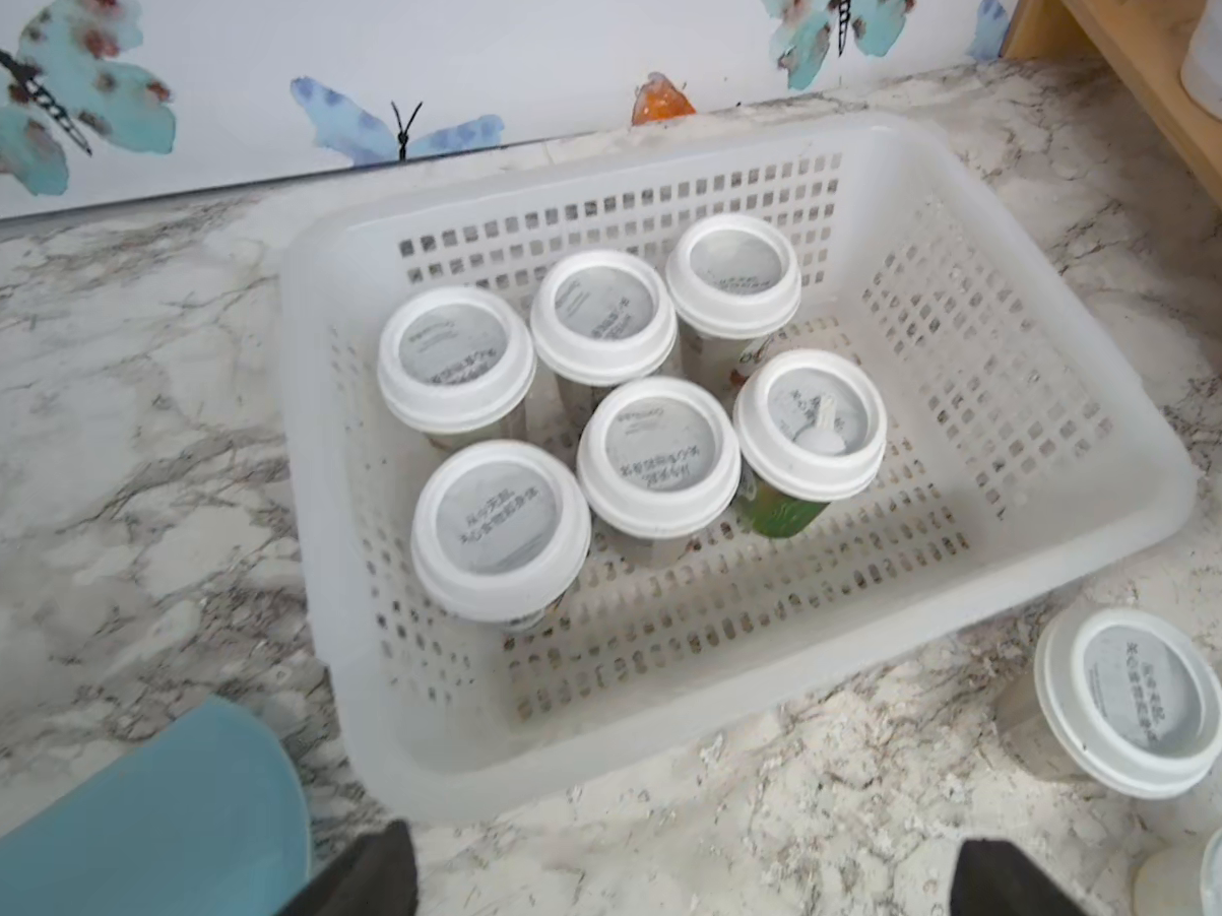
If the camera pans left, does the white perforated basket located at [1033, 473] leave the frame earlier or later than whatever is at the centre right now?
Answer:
earlier
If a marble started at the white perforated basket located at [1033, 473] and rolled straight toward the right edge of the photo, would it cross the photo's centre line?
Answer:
no
